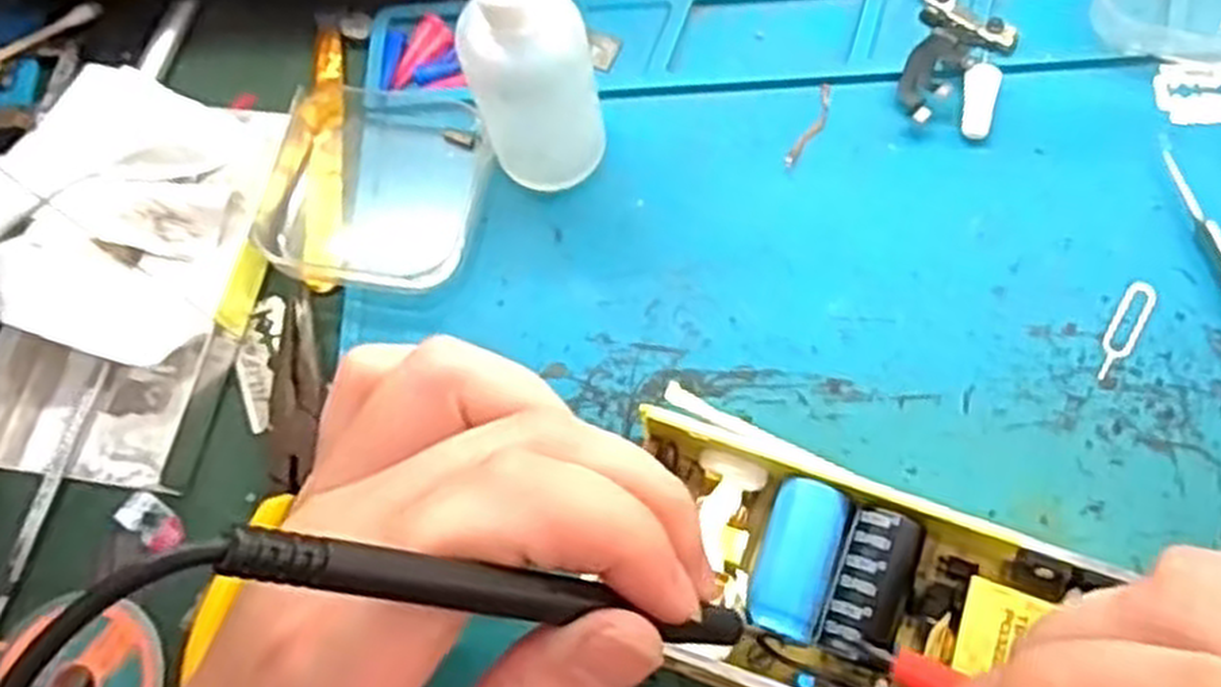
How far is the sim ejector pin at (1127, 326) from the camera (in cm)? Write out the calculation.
Edges: (1147, 283), (1098, 382)
Real span ≈ 3.2 cm
Span in pixels = sqrt((1147 - 1098)^2 + (382 - 283)^2) = 110 px
Focal length ≈ 980 px
Distance from the camera = focal length * real span / span in pixels = 980 * 3.2 / 110 = 28.5 cm
